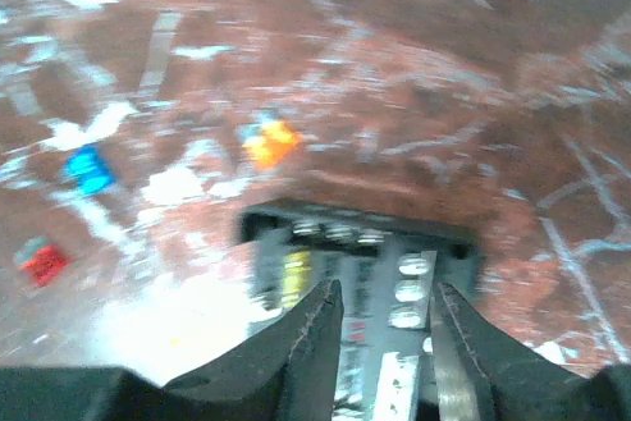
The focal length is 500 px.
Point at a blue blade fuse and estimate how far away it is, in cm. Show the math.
Pixel: (87, 166)
Edges: (75, 153), (100, 190)
Span in the image = sqrt((100 - 75)**2 + (190 - 153)**2) = 45 px
True span ~ 1.9 cm
Distance from the camera = focal length * true span / span in the image = 500 * 1.9 / 45 = 21.1 cm
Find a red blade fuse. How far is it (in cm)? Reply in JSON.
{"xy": [40, 257], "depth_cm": 22.3}
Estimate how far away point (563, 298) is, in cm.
19.8
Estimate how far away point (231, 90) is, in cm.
20.1
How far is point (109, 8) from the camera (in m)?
0.20
